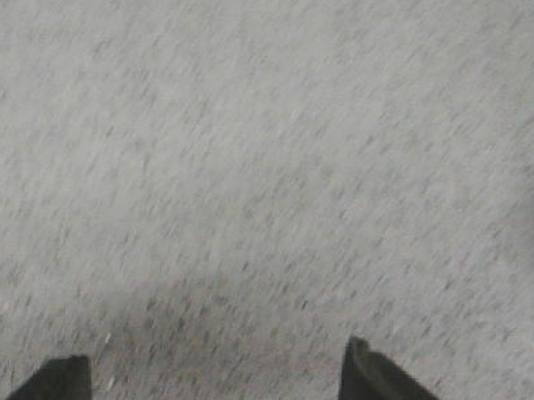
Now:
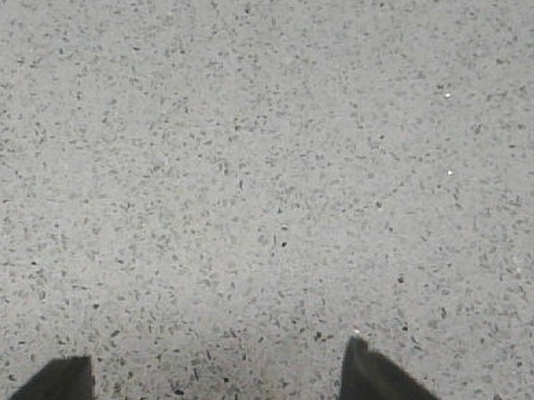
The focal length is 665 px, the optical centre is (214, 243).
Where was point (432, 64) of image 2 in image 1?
hidden
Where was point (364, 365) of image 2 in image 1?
on the gripper
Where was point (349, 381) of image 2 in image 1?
on the gripper
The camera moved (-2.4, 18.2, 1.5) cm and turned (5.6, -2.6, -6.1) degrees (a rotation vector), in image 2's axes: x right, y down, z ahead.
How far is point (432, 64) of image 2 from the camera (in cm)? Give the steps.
In image 1: hidden, so can't triangulate
Estimated depth ≈ 30.2 cm
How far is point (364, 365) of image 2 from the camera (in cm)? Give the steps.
In image 1: it moves with the camera, so can't triangulate
Estimated depth ≈ 10.7 cm
